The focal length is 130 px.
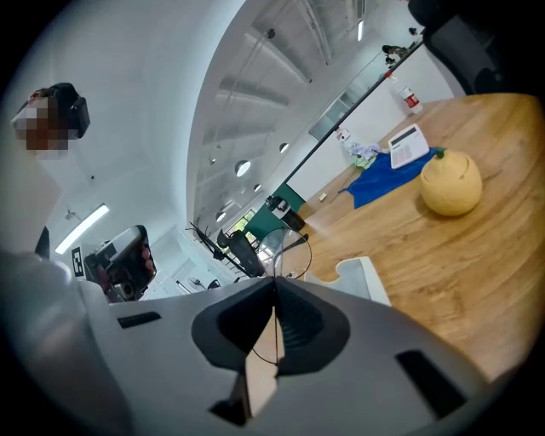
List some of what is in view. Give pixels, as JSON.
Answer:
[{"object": "glasses", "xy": [285, 254]}, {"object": "case", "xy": [364, 276]}]

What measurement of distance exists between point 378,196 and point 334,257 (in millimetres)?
199

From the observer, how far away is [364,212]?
0.967 ft

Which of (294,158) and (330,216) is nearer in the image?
(330,216)

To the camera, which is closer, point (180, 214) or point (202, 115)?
point (202, 115)

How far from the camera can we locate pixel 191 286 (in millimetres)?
3463

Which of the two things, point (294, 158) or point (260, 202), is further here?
point (260, 202)

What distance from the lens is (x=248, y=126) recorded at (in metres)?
3.521

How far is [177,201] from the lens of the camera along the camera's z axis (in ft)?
7.311

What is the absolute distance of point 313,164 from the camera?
758 mm

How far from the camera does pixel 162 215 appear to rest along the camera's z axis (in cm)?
260.1

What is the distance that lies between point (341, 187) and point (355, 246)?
0.374 meters

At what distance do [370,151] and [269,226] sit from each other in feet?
3.255

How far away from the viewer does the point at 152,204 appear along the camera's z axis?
7.937 ft

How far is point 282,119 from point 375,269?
19.572 feet

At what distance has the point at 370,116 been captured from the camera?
18.04 inches

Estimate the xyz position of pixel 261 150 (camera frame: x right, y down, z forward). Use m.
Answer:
(-0.476, -2.833, 5.258)

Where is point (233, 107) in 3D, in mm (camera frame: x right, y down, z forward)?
(-966, -2663, 2568)
